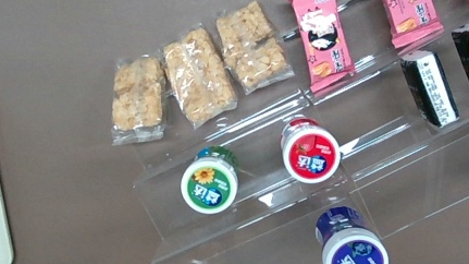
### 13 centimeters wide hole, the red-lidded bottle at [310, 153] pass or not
Yes

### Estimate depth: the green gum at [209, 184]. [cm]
41.3 centimeters

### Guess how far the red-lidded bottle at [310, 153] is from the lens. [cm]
40.6 centimeters

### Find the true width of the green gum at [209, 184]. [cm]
5.6 centimeters

